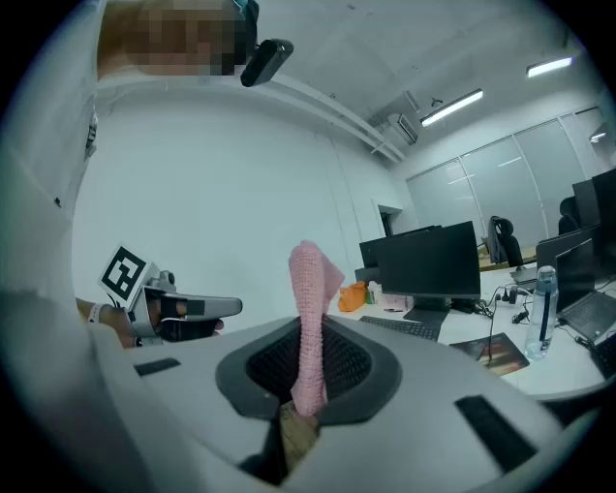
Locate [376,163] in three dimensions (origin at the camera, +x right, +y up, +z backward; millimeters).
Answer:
(1359, 1665, -2523)

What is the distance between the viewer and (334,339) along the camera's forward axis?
8.0 cm

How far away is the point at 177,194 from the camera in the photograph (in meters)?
0.802

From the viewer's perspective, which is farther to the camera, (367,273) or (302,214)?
(302,214)

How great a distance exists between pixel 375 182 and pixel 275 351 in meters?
2.745

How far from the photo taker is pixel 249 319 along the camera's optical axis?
0.929m

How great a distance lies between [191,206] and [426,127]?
402.2 centimetres

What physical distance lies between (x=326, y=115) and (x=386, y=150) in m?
1.543

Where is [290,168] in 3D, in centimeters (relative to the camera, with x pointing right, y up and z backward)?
(-18.3, 78.9, -136.2)

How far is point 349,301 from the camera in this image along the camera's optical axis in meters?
0.938

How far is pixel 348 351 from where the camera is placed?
0.220 ft

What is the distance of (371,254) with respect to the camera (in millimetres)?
1152

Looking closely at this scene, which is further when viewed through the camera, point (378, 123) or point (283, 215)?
point (378, 123)

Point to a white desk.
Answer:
(526, 371)

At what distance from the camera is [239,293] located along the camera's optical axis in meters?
0.935

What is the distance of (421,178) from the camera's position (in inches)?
91.74

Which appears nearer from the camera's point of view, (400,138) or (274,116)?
(274,116)

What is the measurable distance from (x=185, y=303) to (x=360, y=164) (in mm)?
2674
